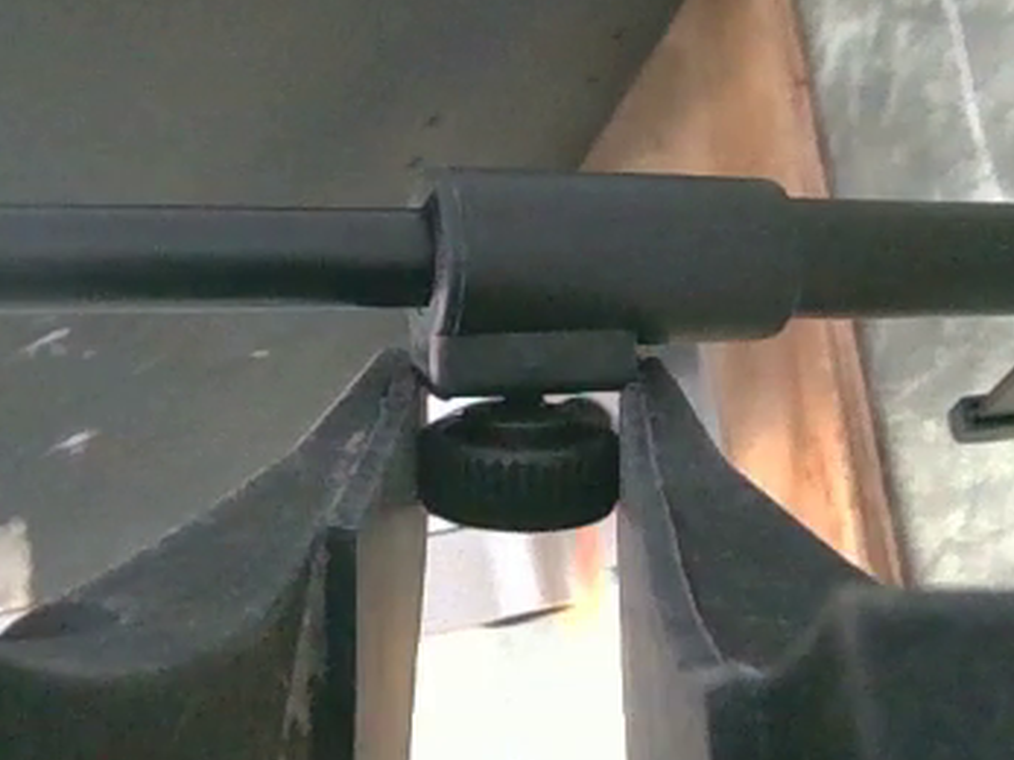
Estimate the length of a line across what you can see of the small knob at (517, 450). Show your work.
Real span ≈ 1.4 cm
Edges: (517, 399), (517, 530)
Span in pixels = 530 - 399 = 131 px
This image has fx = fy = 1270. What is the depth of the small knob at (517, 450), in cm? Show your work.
Depth = focal length · real span / span in pixels = 1270 · 1.4 / 131 = 13.6 cm
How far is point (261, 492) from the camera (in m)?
0.10
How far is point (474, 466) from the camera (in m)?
0.13
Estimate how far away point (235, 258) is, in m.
0.13
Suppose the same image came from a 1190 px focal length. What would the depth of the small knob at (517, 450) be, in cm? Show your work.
Depth = focal length · real span / span in pixels = 1190 · 1.4 / 131 = 12.7 cm
